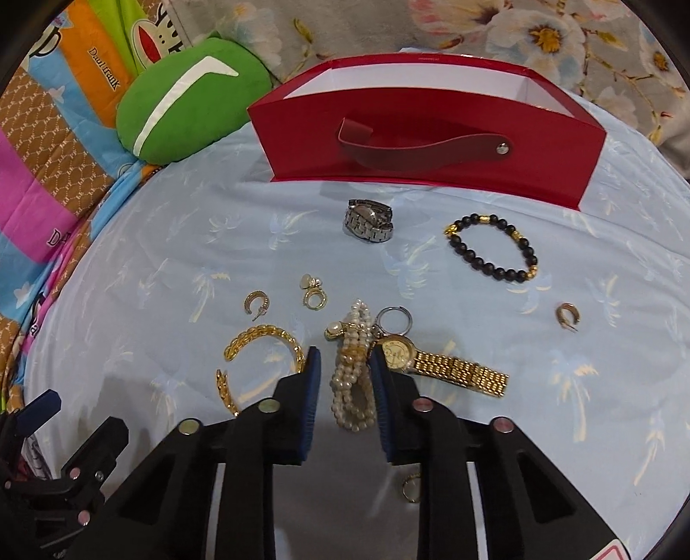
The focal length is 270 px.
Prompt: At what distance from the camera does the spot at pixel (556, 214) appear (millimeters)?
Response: The spot at pixel (556, 214) sits about 176 mm away.

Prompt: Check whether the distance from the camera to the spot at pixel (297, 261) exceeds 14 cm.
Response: yes

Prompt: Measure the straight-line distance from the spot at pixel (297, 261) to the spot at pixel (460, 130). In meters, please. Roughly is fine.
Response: That's roughly 0.16 m.

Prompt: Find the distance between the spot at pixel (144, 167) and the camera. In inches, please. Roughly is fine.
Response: 16 in or so.

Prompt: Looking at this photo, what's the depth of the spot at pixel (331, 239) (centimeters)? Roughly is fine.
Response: 20 cm from the camera.

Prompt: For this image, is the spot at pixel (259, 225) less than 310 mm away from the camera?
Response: yes

